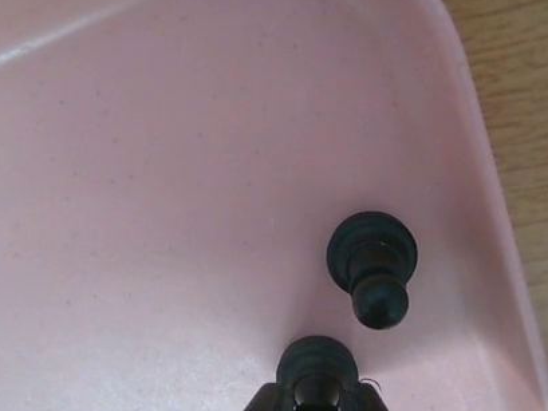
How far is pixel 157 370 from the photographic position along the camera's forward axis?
0.106 meters

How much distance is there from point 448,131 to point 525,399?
0.185 ft

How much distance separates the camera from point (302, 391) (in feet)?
0.299

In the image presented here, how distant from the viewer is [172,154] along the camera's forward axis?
9.3 centimetres

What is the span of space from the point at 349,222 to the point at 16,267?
63 millimetres

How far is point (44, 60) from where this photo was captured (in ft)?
0.294

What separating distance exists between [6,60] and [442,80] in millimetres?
70

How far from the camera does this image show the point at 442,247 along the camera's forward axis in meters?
0.092

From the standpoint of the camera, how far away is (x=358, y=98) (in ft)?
0.283

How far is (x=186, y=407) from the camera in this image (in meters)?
0.109

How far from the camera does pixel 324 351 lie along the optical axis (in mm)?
98

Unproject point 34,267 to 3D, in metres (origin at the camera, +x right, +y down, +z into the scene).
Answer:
(-0.045, 0.012, 0.102)

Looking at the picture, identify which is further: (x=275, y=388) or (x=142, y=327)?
(x=142, y=327)

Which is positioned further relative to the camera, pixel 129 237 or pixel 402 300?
pixel 129 237

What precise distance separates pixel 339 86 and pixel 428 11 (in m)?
0.018

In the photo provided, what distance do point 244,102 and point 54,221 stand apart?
4.2 cm

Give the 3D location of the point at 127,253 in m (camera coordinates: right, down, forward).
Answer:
(-0.027, 0.009, 0.099)

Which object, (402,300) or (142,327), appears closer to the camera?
(402,300)

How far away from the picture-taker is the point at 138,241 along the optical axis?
3.86 inches

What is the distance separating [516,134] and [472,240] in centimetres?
2.0

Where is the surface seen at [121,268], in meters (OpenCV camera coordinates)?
(-0.028, 0.012, 0.100)
